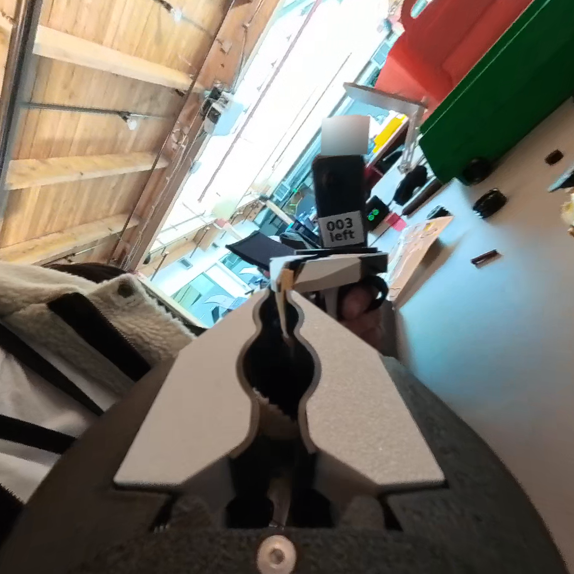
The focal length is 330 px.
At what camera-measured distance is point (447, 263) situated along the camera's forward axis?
1.262 feet

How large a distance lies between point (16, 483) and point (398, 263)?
1.482 ft

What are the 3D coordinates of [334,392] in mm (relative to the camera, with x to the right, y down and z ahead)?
(12, 27, 81)

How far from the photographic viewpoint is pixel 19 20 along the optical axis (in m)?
2.441

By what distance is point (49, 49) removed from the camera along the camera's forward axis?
284.1 cm

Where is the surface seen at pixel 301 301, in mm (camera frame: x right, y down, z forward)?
(5, 7, 123)

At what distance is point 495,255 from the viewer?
31.0cm

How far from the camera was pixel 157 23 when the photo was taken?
3994 millimetres

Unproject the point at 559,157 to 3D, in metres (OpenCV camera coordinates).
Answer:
(0.266, -0.120, 0.349)

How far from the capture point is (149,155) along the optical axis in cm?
525.5

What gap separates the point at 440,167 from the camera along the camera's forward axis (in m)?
0.523

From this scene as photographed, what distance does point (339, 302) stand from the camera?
0.773ft

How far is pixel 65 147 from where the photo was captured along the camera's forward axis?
12.949 ft

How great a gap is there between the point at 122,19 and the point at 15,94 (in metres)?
1.536
